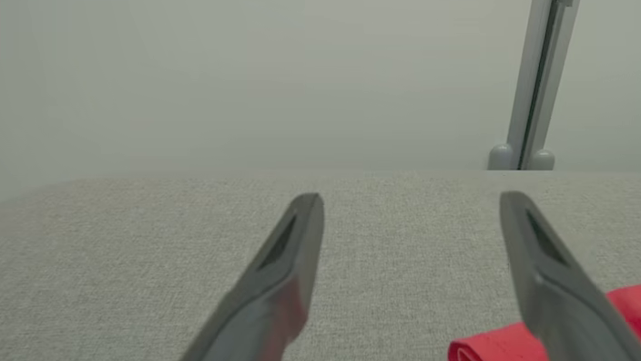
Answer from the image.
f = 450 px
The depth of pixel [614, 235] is 29.6 cm.
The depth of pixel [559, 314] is 6.8 cm.
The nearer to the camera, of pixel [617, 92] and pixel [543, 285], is pixel [543, 285].
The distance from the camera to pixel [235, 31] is 67.7 cm.
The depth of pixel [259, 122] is 75.0 cm.
